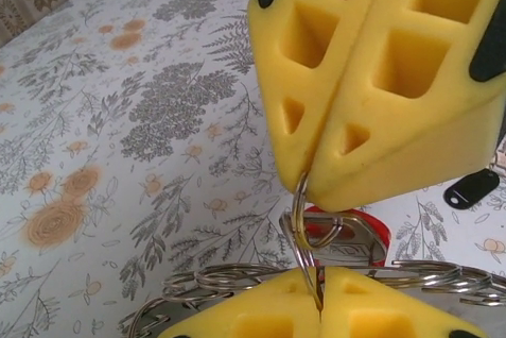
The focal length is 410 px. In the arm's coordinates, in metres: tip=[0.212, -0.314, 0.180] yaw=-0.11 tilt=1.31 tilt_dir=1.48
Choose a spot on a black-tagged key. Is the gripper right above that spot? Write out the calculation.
Black-tagged key: at (472, 188)
Where the gripper would land: (320, 287)
Error right in the picture ≈ 0.104 m
Error up in the picture ≈ 0.162 m
Picture right, in the arm's axes = (cos(yaw), sin(yaw)) = (cos(-0.11), sin(-0.11)) = (0.994, -0.110)
Picture up, in the arm's axes = (-sin(yaw), cos(yaw)) = (0.110, 0.994)
Move = error right × picture right + error up × picture up = 0.104 × (0.994, -0.110) + 0.162 × (0.110, 0.994) = (0.121, 0.150) m
Target = tip + move = (0.212, -0.314) + (0.121, 0.150) = (0.333, -0.164) m
Length of the move = √(0.121² + 0.150²) = 0.193 m
Lined up (within 0.02 m)? 0.193 ≥ 0.02, so no
